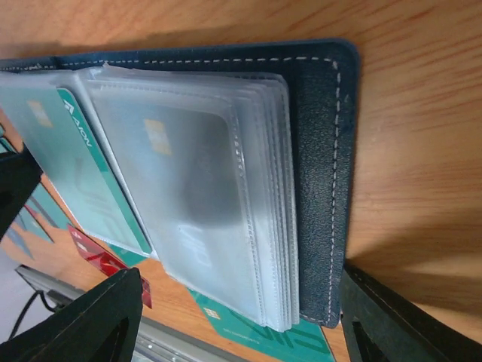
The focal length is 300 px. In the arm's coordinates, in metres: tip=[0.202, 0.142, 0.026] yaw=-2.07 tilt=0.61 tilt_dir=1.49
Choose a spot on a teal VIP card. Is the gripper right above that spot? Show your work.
Teal VIP card: pixel (303, 343)
Where the gripper would land: (247, 274)
Gap right in the image ≈ 0.022 m
Gap up in the image ≈ -0.061 m
Image right, in the arm's axes = (cos(yaw), sin(yaw)) = (cos(-2.07), sin(-2.07)) = (-0.479, -0.878)
Image up, in the arm's axes = (-sin(yaw), cos(yaw)) = (0.878, -0.479)
Move = gap right × image right + gap up × image up = 0.022 × (-0.479, -0.878) + (-0.061) × (0.878, -0.479) = (-0.064, 0.010) m
Target = tip + move = (0.202, 0.142) + (-0.064, 0.010) = (0.138, 0.152) m
Length of the move = √((-0.064)² + 0.010²) = 0.065 m
Lined up (within 0.02 m)? 0.065 ≥ 0.02, so no
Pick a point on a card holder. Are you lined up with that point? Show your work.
Card holder: pixel (318, 69)
Where the gripper would land: (247, 274)
Gap right in the image ≈ 0.009 m
Gap up in the image ≈ 0.065 m
Image right, in the arm's axes = (cos(yaw), sin(yaw)) = (cos(-2.07), sin(-2.07)) = (-0.479, -0.878)
Image up, in the arm's axes = (-sin(yaw), cos(yaw)) = (0.878, -0.479)
Move = gap right × image right + gap up × image up = 0.009 × (-0.479, -0.878) + 0.065 × (0.878, -0.479) = (0.053, -0.039) m
Target = tip + move = (0.202, 0.142) + (0.053, -0.039) = (0.255, 0.103) m
Length of the move = √(0.053² + (-0.039)²) = 0.066 m
Lined up (within 0.02 m)? 0.066 ≥ 0.02, so no
